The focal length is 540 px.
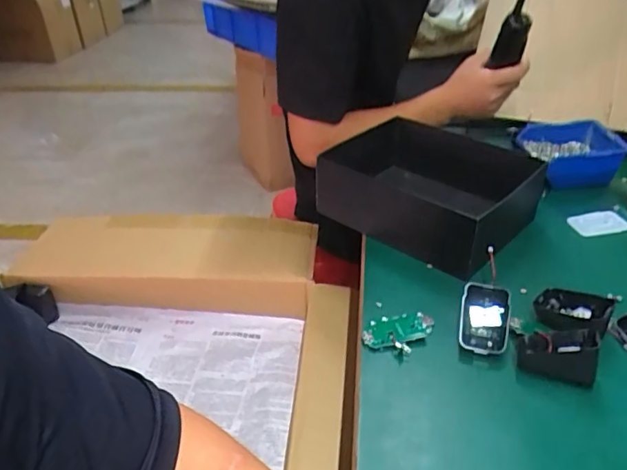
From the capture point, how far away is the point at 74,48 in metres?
2.446

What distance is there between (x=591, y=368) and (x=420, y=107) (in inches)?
19.00

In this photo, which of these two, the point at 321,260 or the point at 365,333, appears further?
the point at 321,260

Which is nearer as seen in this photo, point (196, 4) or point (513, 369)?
point (513, 369)

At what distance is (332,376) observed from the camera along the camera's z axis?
2.117 feet

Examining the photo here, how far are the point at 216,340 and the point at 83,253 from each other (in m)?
0.266

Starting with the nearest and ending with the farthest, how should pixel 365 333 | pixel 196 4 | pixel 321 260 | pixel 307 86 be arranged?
pixel 365 333 → pixel 307 86 → pixel 321 260 → pixel 196 4

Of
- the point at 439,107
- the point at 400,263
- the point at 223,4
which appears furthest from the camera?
the point at 223,4

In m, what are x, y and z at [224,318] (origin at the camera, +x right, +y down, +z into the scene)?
(-0.138, 0.129, 0.836)

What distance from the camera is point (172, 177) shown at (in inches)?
73.77

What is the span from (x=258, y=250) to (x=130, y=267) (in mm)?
203

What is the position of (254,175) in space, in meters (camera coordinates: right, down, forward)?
(-0.204, -0.208, 1.872)

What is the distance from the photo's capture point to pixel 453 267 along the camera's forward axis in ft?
2.007

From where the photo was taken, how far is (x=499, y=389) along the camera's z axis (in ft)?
1.617

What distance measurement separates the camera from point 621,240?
668mm

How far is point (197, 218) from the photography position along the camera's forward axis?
917 millimetres

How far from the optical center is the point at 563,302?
0.548 meters

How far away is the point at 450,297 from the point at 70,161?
1.696m

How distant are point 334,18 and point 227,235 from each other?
0.405 meters

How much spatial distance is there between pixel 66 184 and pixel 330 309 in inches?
55.94

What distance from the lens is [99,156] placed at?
193.7 cm

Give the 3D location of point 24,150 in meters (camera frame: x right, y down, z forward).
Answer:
(-1.065, -0.311, 1.979)

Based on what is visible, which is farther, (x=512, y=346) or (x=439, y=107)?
(x=439, y=107)
